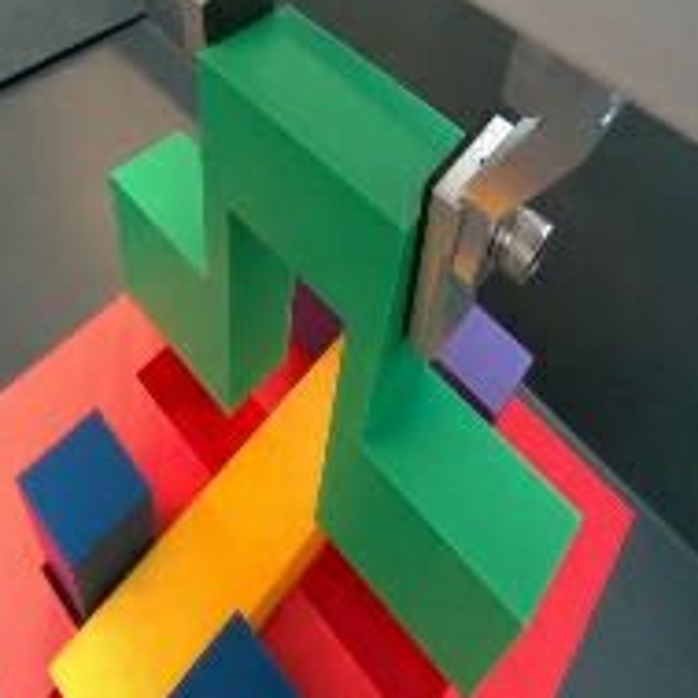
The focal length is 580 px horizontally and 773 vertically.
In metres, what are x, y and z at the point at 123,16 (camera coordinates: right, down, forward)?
(-0.184, -0.204, 0.452)

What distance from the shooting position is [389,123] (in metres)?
0.121

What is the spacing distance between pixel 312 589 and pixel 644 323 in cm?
20.6

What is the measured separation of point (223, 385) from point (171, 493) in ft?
0.225

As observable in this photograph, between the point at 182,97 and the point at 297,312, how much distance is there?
0.231 metres

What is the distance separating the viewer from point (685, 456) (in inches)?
12.96

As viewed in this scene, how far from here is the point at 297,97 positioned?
123 millimetres

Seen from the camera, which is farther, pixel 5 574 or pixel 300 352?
pixel 300 352

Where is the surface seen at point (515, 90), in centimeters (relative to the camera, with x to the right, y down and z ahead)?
(2.8, -3.3, 10.0)

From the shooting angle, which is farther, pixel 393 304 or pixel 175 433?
pixel 175 433

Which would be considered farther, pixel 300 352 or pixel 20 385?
pixel 300 352

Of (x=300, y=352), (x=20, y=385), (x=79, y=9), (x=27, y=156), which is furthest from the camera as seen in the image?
(x=79, y=9)

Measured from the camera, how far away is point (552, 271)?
1.127 ft

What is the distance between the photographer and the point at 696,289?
0.302m

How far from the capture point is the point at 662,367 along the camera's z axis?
1.059 feet

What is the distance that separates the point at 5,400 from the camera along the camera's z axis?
236 mm

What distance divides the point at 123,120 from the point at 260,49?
0.320 meters

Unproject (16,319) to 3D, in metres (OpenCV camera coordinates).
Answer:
(-0.191, -0.013, 0.315)

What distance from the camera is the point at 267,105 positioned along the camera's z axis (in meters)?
0.120

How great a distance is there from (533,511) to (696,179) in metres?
0.208

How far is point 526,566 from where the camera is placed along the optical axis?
0.448 feet

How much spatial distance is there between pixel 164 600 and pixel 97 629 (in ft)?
0.071

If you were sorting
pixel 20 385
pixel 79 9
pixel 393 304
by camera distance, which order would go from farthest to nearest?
pixel 79 9 → pixel 20 385 → pixel 393 304
